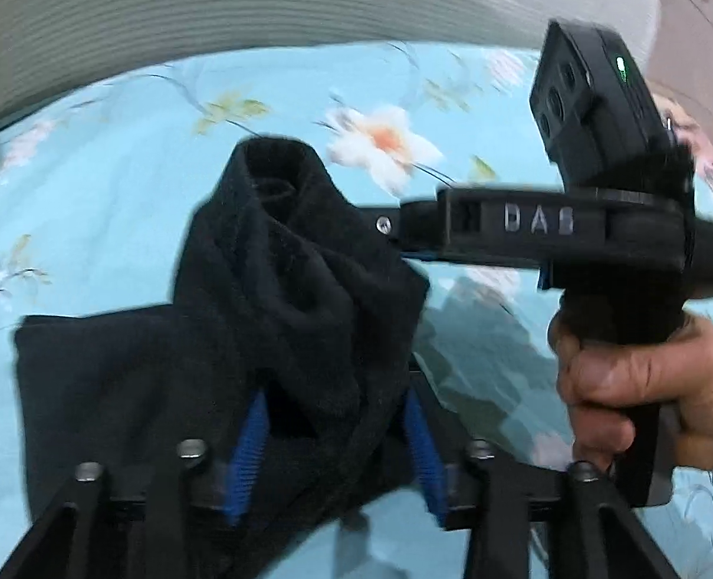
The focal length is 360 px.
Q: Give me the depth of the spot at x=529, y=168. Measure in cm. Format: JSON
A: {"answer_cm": 33.4}
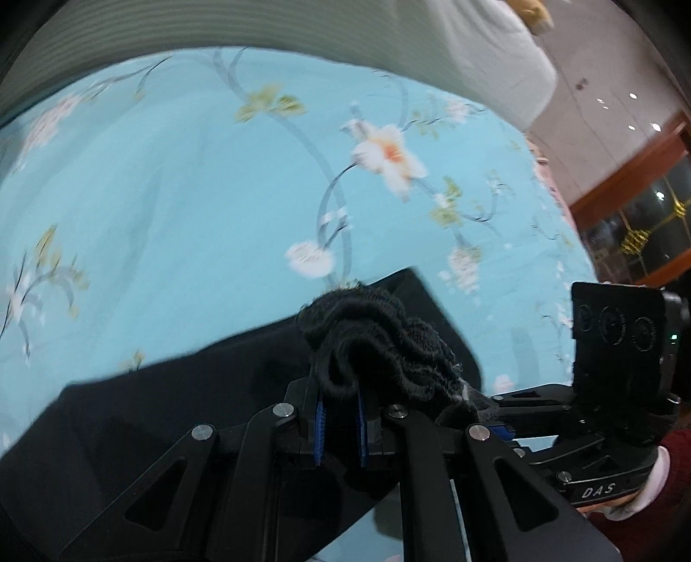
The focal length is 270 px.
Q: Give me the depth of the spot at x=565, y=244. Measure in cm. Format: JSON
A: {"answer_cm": 48.6}
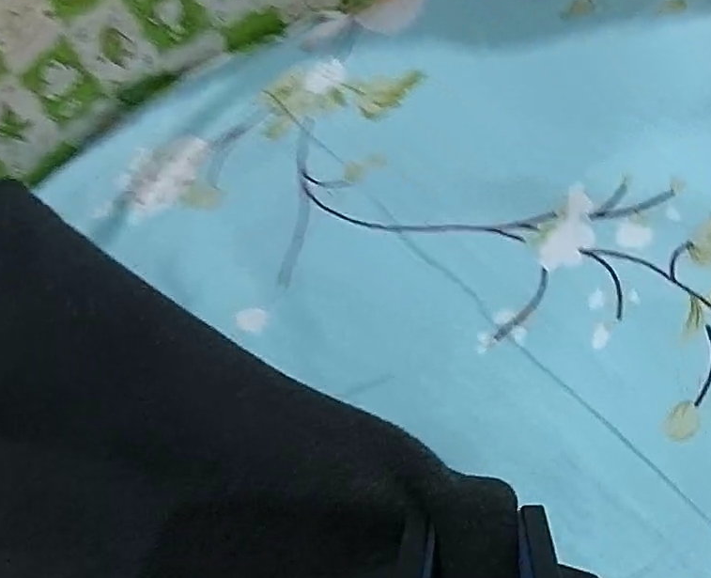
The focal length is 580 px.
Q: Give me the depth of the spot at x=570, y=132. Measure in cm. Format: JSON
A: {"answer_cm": 17.4}
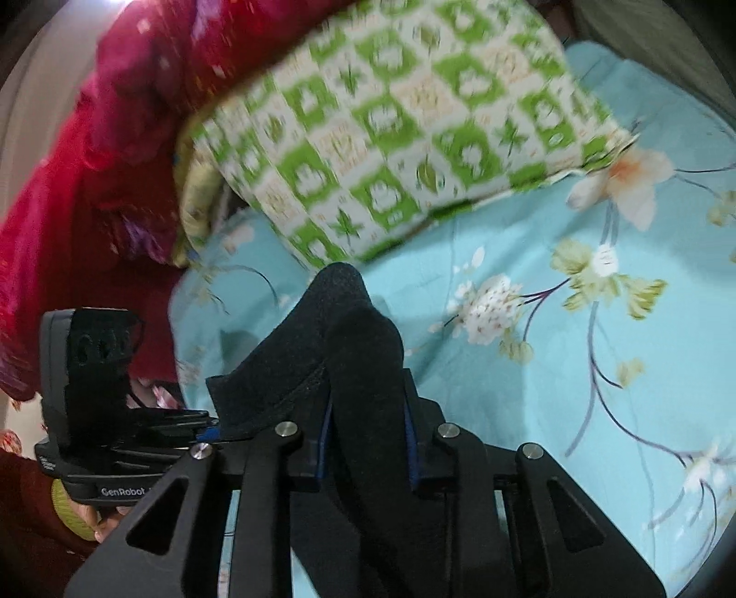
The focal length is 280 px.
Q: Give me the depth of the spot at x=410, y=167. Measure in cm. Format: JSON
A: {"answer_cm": 17.8}
